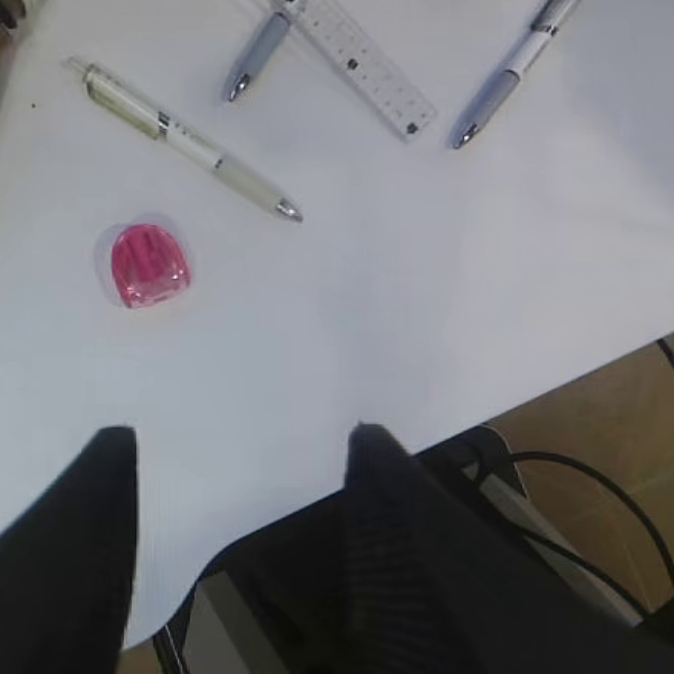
Input: Suppose the pen located at (107, 91) gets carried past the ruler located at (362, 62) to its far side. Would it go left or right across the image?
Output: right
Input: Reading the image from left to right, which do you come to first, the pen located at (107, 91) or the ruler located at (362, 62)?
Output: the pen
